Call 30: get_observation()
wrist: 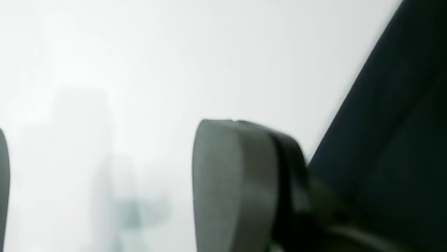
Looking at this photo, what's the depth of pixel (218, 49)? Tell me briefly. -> Along the camera's viewing axis, pixel (218, 49) is 237 millimetres out.
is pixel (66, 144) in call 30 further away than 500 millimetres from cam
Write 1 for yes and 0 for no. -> 0
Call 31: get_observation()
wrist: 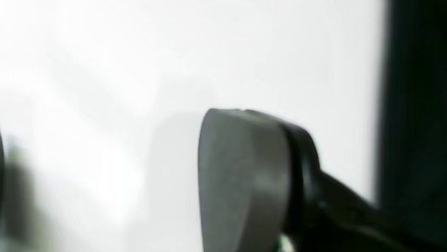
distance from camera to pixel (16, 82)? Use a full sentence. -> From where the picture was taken, pixel (16, 82) is about 149 millimetres away.
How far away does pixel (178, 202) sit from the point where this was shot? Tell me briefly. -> The camera sees pixel (178, 202) at a depth of 159 millimetres.
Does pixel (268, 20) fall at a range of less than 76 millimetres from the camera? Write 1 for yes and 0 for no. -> 0
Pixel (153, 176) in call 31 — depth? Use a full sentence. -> From the lens, pixel (153, 176) in call 31 is about 157 millimetres away.
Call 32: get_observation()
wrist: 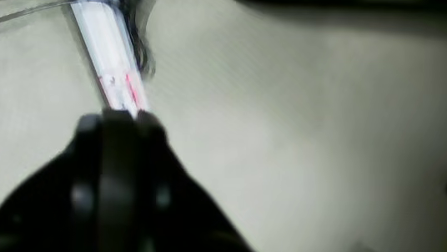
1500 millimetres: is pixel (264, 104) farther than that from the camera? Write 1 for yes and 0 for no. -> 0
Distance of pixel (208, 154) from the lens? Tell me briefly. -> The distance between the lens and pixel (208, 154) is 924 millimetres.
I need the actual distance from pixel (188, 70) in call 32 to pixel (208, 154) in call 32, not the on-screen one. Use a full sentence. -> Measured point to point, pixel (188, 70) in call 32 and pixel (208, 154) in call 32 are 182 millimetres apart.
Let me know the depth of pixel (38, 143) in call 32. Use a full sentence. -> Along the camera's viewing axis, pixel (38, 143) in call 32 is 700 millimetres out.
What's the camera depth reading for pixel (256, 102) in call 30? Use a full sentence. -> Pixel (256, 102) in call 30 lies at roughly 244 millimetres from the camera.
